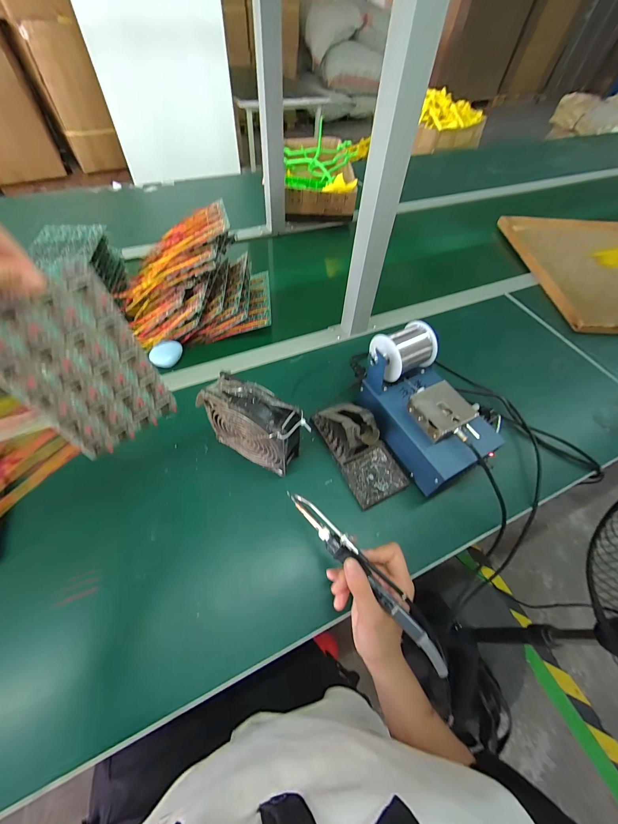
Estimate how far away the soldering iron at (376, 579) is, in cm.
30.8
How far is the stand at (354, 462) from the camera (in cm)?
42.9
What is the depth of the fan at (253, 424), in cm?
40.6
